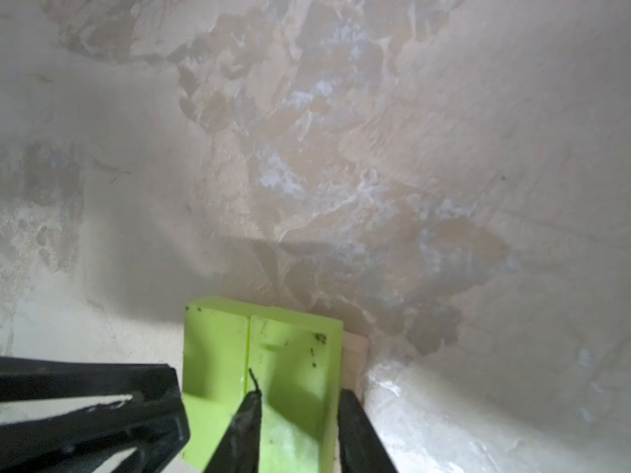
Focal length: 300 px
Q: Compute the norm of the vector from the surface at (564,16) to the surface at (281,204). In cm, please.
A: About 10.8 centimetres
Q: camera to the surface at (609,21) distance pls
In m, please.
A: About 0.091 metres
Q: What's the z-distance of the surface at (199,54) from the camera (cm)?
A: About 14.6 centimetres
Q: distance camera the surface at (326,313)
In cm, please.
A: About 12.4 centimetres
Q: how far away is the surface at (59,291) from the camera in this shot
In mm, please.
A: About 194 millimetres
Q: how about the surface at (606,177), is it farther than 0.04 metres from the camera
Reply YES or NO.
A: YES
